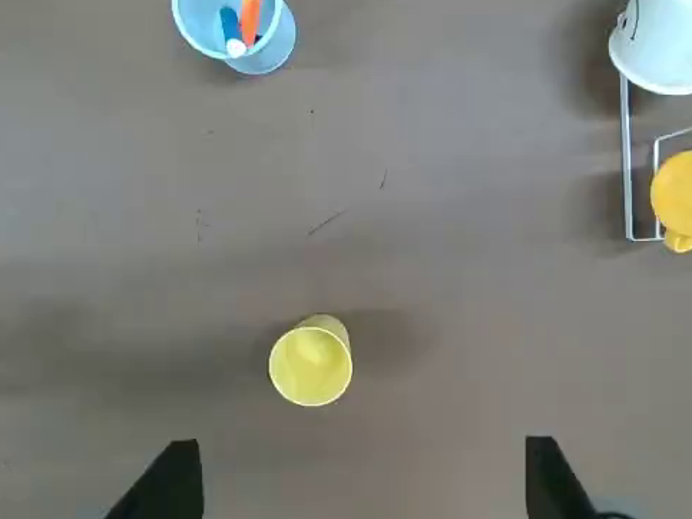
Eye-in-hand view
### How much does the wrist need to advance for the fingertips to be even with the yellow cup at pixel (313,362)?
0.403 metres.

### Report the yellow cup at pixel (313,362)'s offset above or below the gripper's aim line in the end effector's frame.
Down 0.111 metres.

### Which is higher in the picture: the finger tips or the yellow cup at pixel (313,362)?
The yellow cup at pixel (313,362).

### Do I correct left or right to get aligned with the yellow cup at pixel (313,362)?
Left.

